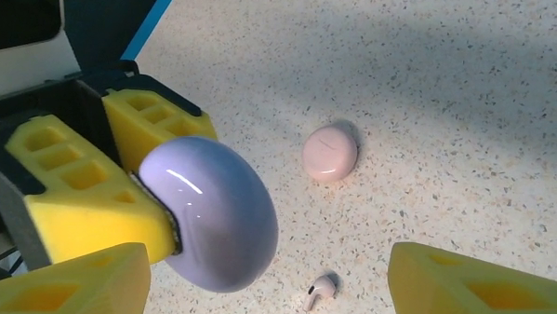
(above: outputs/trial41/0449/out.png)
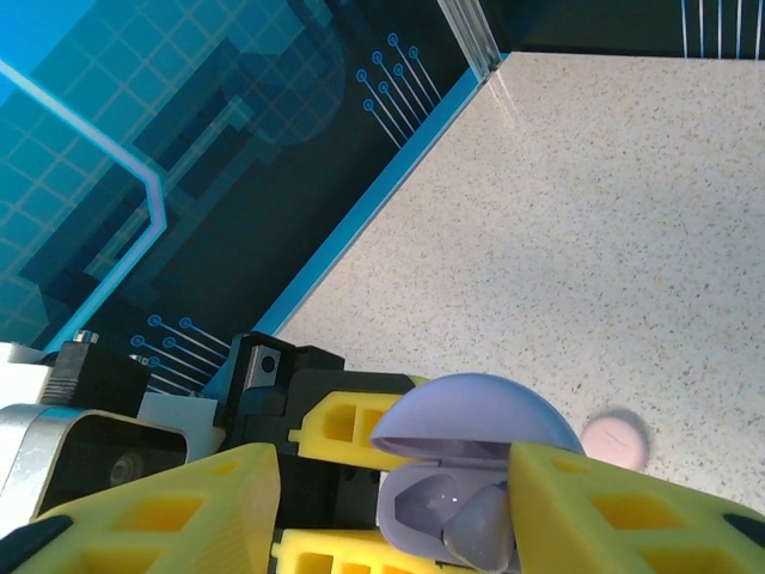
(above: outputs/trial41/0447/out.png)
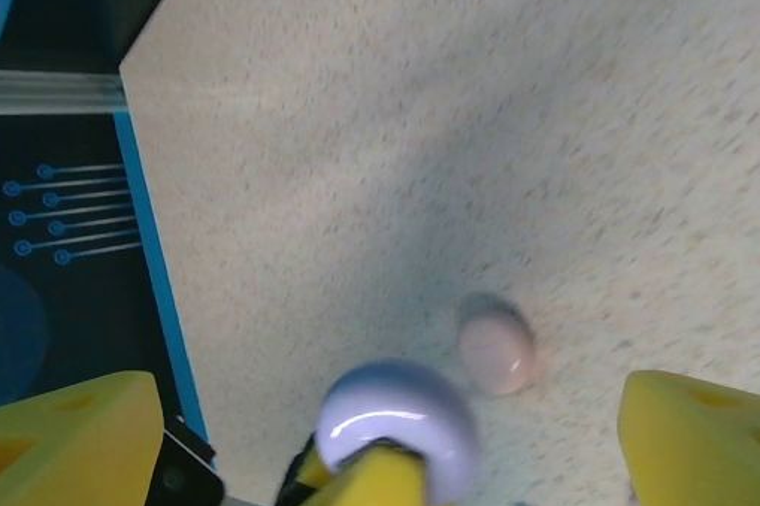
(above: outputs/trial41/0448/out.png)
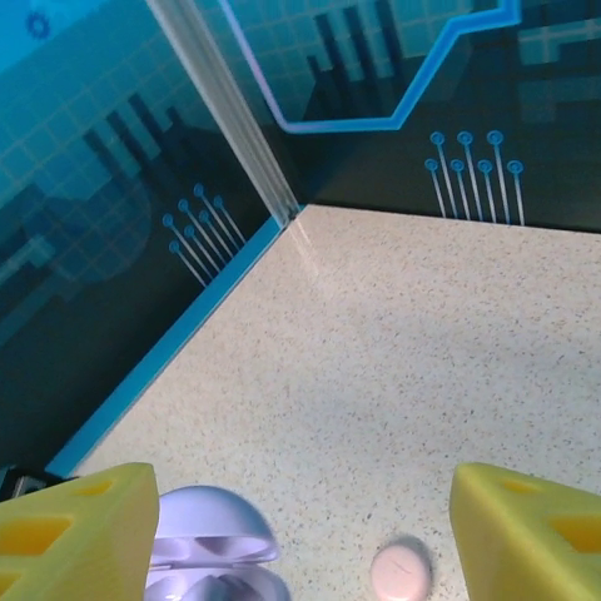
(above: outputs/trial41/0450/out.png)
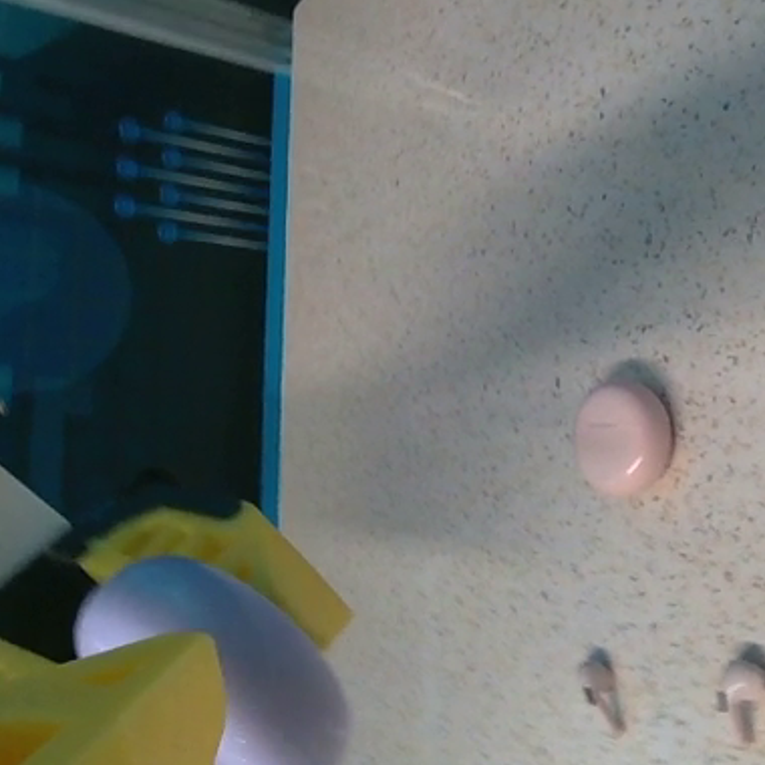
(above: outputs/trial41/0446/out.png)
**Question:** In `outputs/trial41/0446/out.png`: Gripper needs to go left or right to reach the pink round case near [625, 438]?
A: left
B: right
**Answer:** B

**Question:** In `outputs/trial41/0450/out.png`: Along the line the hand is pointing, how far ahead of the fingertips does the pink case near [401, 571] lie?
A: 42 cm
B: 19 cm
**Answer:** B

